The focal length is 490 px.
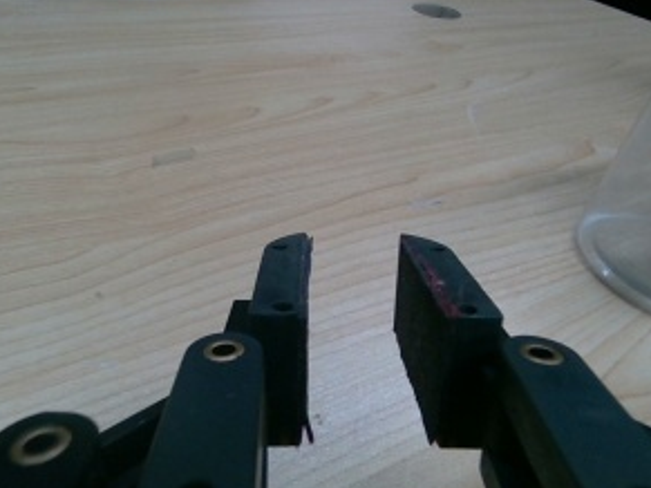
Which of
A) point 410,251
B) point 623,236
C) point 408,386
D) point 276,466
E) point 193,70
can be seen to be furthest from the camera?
point 193,70

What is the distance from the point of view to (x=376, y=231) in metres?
0.215

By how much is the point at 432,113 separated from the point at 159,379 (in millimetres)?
240

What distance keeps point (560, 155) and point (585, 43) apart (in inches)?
9.72

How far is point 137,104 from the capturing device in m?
0.276

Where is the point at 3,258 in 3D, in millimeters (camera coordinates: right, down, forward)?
(-121, 5, 176)

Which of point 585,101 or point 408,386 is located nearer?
point 408,386

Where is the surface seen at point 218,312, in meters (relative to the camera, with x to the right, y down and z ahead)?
(-0.038, 0.024, 0.170)

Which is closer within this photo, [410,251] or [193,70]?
[410,251]

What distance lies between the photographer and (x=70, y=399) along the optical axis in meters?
0.139

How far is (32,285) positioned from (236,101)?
167 millimetres

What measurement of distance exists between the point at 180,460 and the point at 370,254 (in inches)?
6.22

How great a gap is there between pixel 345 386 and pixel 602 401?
10.1 centimetres

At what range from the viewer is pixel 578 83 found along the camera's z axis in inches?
15.06

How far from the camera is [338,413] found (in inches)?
5.79

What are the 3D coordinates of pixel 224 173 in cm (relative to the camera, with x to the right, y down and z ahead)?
(-4.9, -3.4, 23.5)

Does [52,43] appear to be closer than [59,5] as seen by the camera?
Yes

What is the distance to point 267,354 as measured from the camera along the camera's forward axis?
0.247 ft

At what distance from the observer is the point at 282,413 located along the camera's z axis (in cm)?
7.8

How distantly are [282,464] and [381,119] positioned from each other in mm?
219

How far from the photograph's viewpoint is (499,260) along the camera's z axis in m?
0.211

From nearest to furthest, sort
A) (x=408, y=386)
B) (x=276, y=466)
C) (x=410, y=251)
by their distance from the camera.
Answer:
(x=410, y=251)
(x=276, y=466)
(x=408, y=386)

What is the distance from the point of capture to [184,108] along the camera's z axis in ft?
0.913
